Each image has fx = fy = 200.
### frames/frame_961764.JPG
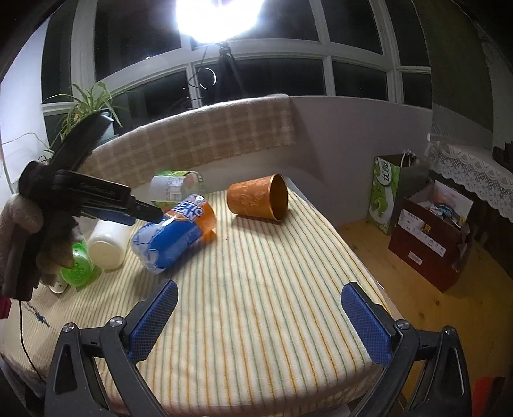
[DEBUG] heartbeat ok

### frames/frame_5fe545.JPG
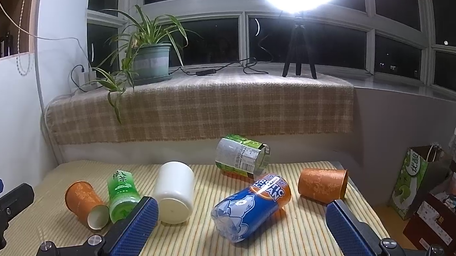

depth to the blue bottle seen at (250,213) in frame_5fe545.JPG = 26.6 centimeters
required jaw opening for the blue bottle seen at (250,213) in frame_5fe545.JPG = 6.1 centimeters
